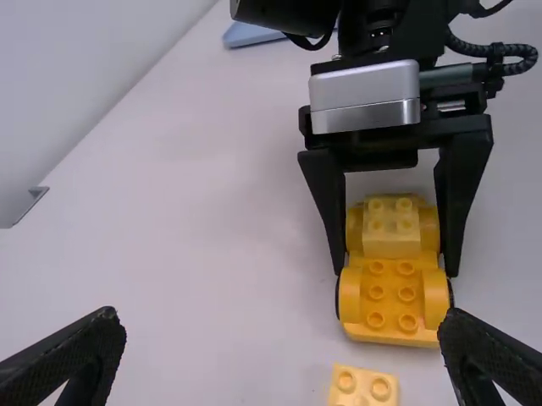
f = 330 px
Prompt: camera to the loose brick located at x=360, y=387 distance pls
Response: 15.8 cm

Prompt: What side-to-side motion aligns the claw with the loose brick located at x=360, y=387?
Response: right 3.9 cm

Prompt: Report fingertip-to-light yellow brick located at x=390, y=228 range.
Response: 11.9 cm

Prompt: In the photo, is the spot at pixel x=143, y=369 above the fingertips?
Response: no

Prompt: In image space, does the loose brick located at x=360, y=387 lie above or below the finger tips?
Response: below

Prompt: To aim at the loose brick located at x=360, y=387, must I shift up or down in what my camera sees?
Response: down

